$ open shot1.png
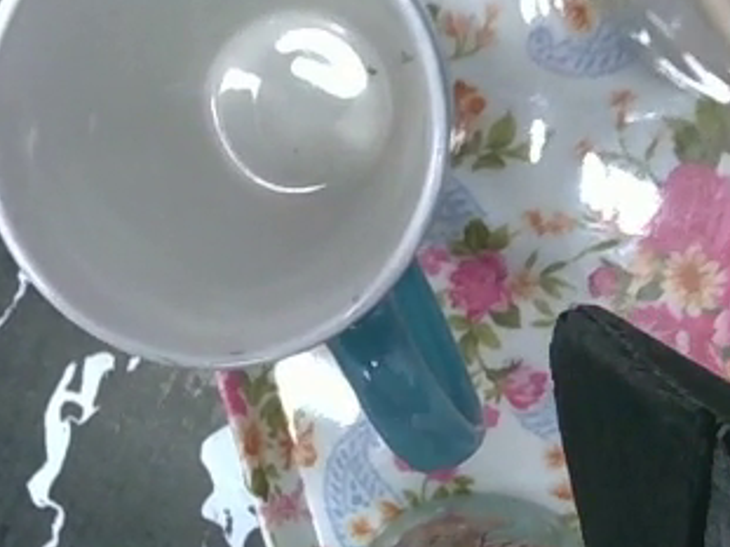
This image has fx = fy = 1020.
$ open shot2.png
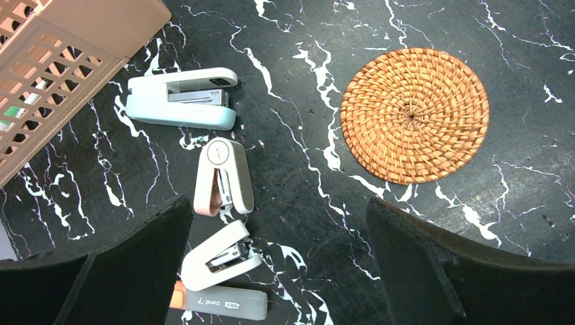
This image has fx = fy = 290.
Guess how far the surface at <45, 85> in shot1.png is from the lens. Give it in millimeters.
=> 175 millimetres.
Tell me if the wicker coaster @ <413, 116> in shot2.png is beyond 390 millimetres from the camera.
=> No.
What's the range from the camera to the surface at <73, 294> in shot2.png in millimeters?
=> 61 millimetres.
